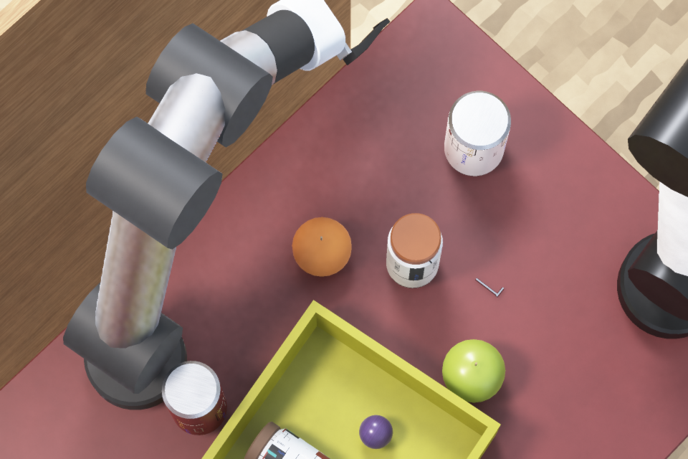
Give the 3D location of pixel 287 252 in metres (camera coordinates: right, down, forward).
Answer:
(-0.069, 0.027, 2.184)

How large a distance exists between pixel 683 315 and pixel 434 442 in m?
0.328

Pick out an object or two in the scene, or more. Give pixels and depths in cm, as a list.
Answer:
- jar (413, 250): 206.0 cm
- can (194, 397): 201.2 cm

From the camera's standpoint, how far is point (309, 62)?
198.0 cm

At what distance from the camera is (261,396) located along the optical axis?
2097 millimetres

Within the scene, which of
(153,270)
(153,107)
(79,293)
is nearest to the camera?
(153,270)

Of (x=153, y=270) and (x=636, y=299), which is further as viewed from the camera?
(x=636, y=299)

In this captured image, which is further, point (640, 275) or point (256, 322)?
point (256, 322)

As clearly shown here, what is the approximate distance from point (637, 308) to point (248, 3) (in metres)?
0.633

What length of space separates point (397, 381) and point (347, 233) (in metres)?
0.186

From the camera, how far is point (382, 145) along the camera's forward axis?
2.221 meters

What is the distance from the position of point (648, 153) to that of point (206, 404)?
0.601m

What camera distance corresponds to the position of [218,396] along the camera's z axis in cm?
201.5

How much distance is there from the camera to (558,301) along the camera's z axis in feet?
7.107

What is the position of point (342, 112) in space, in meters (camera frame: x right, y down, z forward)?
(-0.002, -0.145, 2.233)

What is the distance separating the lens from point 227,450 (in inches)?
82.63

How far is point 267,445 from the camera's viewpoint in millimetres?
2059

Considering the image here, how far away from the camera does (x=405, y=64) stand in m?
2.251
